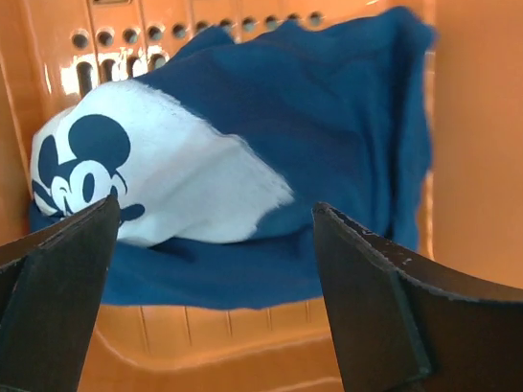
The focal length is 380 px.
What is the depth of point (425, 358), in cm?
6.4
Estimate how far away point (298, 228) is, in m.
0.206
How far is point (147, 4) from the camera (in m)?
0.240
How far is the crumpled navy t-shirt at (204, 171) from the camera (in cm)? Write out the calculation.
True size ≈ 22.8 cm
Edges: (32, 190), (430, 147)
Size in the image = √((430 − 32)² + (190 − 147)²) = 400 px
Depth = focal length × true size ÷ size in the image = 380 × 22.8 ÷ 400 = 21.7 cm
